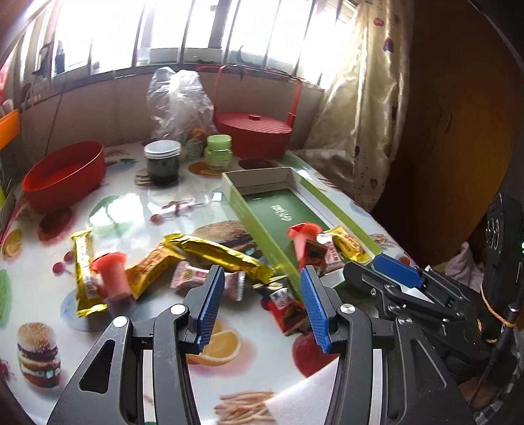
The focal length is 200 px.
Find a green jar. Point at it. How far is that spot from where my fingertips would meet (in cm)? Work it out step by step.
Where the fingertips would meet: at (259, 271), depth ≈ 13.1 cm
Green jar: at (219, 155), depth ≈ 39.0 cm
Forward = object depth - fingertip depth = 39.0 - 13.1 = 25.9 cm
Right of the fingertips ≈ -8.3 cm
Down from the fingertips ≈ -16.5 cm
Straight-line distance = √(forward² + right² + down²) = √(25.9² + (-8.3)² + (-16.5)²) = 31.8 cm
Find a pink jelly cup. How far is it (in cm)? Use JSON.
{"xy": [110, 264], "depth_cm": 16.0}
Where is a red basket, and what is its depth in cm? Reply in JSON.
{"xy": [257, 136], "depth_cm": 44.2}
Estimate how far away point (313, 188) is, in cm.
35.6
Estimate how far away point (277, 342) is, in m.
0.177
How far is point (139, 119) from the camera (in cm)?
44.9
